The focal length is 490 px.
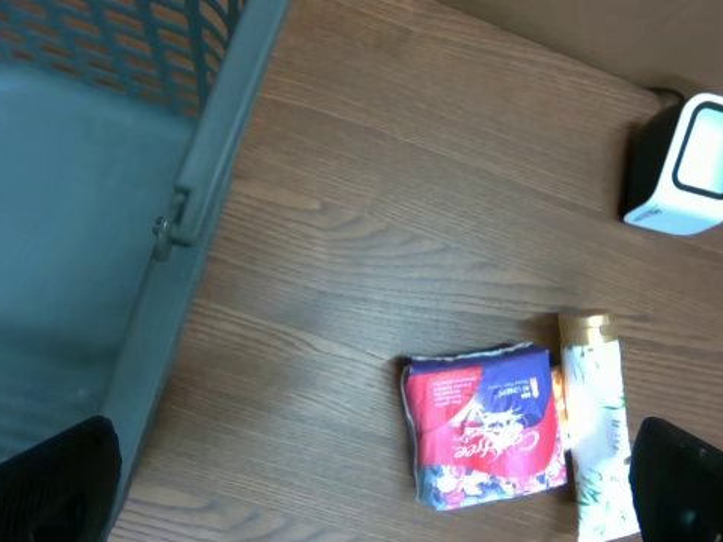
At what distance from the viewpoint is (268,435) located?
17.30 inches

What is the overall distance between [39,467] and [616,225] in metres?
0.564

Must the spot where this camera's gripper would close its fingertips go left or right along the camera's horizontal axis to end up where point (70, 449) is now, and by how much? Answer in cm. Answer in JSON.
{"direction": "left", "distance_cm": 4.8}

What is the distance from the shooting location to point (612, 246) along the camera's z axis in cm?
52.2

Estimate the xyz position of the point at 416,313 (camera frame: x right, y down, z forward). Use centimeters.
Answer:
(5.4, 4.2, 47.6)

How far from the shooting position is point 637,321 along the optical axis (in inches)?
20.28

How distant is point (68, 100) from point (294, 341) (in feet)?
0.986

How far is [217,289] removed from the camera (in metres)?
0.449

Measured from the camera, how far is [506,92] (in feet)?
1.721

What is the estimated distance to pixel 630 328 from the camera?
513 millimetres

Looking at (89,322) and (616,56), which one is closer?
(89,322)

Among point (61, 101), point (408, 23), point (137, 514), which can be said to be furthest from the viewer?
point (408, 23)

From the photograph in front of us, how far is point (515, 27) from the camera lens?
20.91 inches

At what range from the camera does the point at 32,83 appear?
0.438m

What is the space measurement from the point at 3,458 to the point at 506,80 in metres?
0.589

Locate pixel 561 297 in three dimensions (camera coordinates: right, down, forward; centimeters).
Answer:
(20.7, 2.7, 50.4)

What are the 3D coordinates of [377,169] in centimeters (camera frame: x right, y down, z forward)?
(1.6, -10.1, 48.9)

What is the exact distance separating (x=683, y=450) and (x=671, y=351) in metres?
0.525

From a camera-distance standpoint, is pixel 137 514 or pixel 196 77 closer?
pixel 196 77

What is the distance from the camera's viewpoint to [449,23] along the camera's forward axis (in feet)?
1.720

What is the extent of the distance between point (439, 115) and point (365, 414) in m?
0.311

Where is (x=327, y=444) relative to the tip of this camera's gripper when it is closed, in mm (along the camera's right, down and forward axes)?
(-31, 125, 351)

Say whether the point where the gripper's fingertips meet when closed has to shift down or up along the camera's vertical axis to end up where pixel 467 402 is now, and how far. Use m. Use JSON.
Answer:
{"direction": "down", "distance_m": 0.078}

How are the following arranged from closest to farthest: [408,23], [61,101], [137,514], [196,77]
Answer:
[196,77] → [137,514] → [61,101] → [408,23]

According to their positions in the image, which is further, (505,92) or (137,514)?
(505,92)

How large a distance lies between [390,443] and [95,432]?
0.401 m

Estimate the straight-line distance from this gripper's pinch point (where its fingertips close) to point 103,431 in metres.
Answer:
0.048
